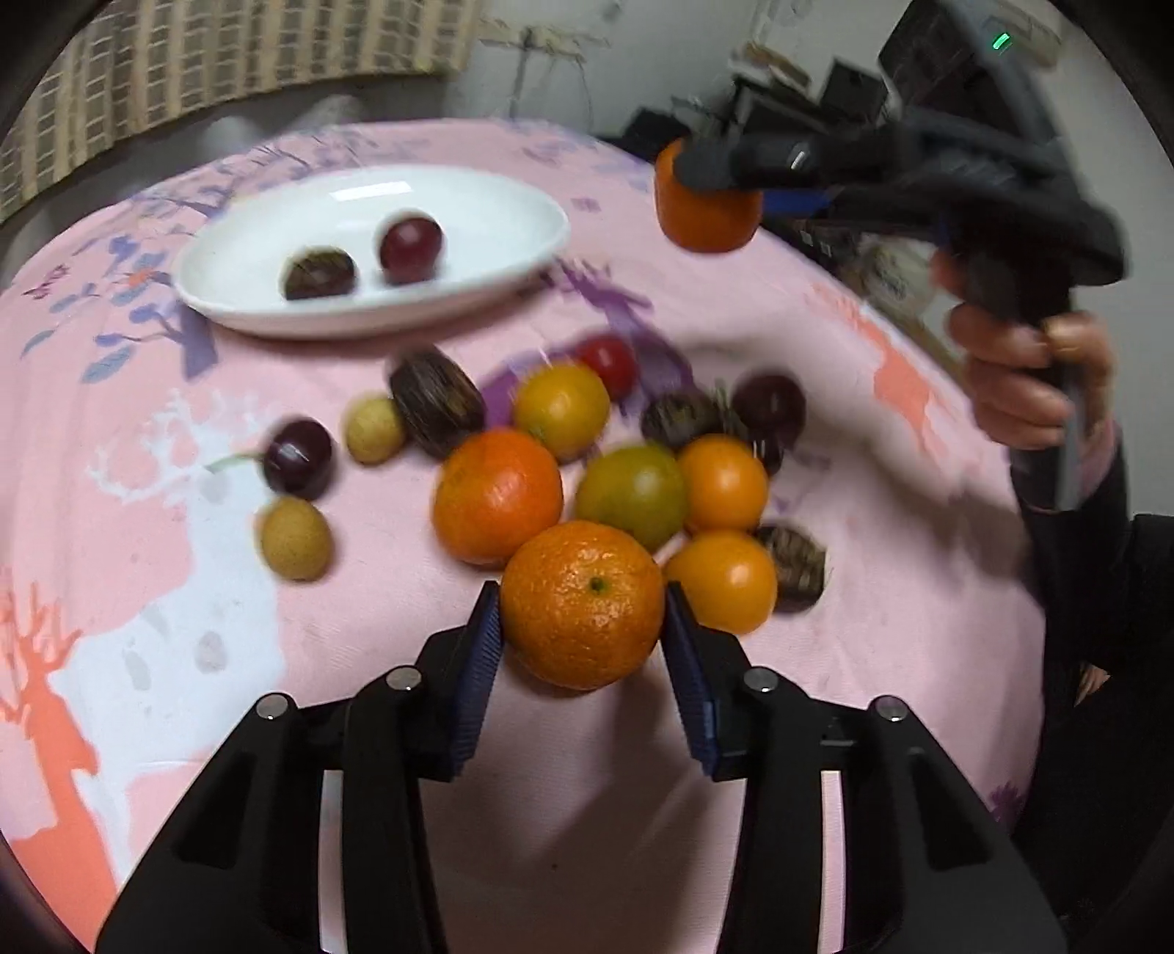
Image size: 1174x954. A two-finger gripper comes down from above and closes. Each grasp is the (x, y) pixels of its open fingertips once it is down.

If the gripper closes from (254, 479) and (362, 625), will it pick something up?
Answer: No

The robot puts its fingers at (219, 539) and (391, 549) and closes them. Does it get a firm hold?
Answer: Yes

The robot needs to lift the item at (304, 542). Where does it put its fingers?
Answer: [[245, 587], [355, 509]]

